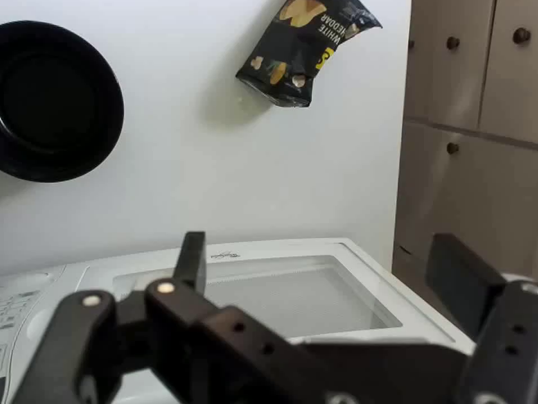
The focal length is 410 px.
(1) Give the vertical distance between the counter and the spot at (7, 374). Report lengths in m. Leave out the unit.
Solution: 0.243
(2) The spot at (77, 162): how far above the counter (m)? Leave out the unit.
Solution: 0.042
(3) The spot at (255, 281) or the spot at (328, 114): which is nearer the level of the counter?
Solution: spot at (328, 114)
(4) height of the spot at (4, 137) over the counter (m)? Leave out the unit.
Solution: 0.024
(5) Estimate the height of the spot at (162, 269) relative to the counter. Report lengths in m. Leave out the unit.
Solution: 0.079
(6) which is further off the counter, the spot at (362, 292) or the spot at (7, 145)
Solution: spot at (362, 292)
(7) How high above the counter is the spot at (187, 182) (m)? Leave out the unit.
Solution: 0.000
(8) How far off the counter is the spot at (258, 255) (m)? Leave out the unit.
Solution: 0.058
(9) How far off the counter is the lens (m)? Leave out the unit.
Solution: 0.575
